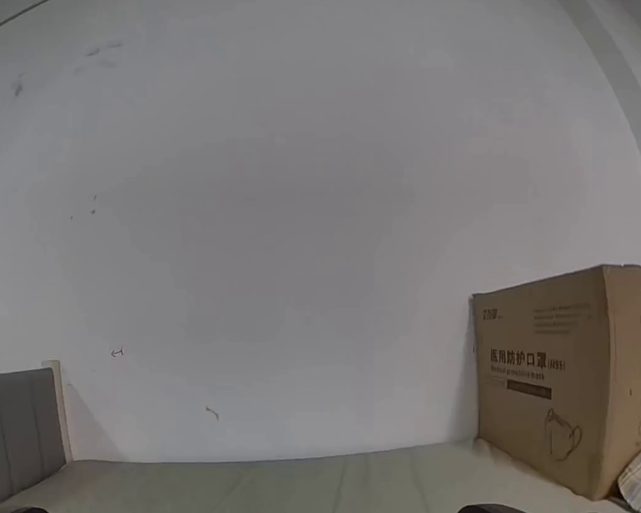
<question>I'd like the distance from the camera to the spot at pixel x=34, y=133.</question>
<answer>Around 47.7 inches.</answer>
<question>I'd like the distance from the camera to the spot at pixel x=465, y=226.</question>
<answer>Around 49.1 inches.</answer>
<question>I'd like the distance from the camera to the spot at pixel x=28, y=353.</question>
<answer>Around 38.9 inches.</answer>
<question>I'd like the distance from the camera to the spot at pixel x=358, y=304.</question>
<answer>Around 45.2 inches.</answer>
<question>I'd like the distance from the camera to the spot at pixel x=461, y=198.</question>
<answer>Around 50.0 inches.</answer>
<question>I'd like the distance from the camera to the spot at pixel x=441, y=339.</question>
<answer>Around 45.2 inches.</answer>
